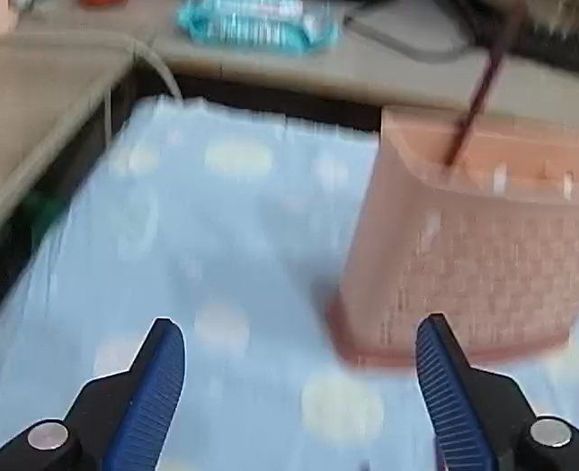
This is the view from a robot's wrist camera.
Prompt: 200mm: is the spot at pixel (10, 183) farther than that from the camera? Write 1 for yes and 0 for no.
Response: 1

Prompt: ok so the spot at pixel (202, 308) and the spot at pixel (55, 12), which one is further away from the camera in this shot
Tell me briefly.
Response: The spot at pixel (55, 12) is deeper.

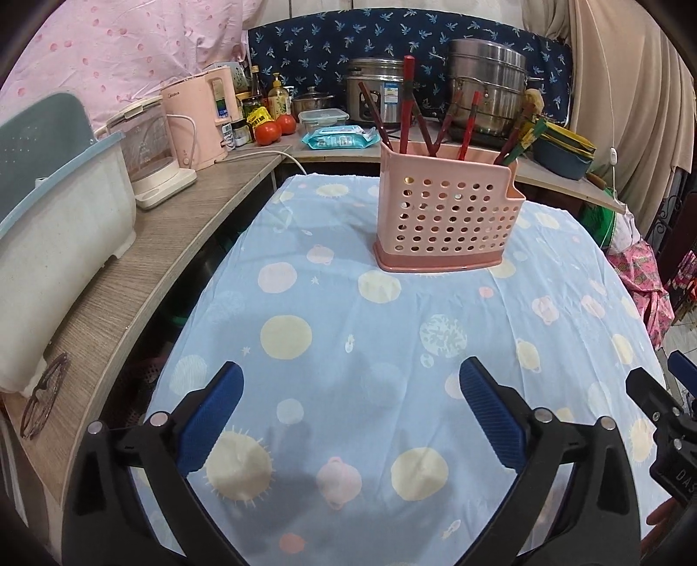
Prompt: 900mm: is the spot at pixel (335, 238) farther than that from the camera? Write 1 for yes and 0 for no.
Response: 0

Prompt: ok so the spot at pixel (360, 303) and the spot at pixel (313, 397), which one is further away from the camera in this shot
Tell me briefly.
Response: The spot at pixel (360, 303) is deeper.

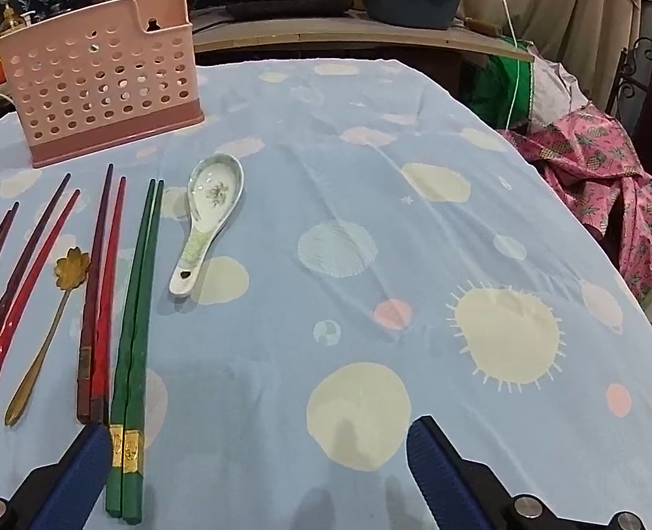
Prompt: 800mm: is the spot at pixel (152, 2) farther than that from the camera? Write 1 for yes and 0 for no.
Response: 0

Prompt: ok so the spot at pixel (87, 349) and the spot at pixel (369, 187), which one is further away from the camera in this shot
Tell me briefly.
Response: The spot at pixel (369, 187) is deeper.

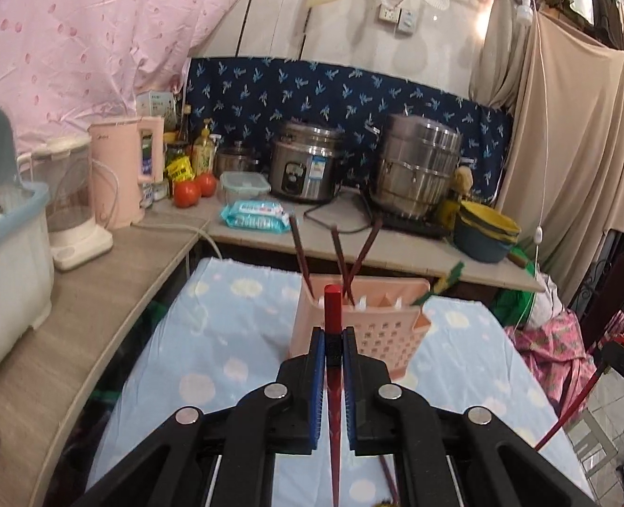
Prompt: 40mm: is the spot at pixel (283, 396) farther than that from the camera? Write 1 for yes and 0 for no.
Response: 1

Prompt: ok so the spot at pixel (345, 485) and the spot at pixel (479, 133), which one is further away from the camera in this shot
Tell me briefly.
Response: The spot at pixel (479, 133) is deeper.

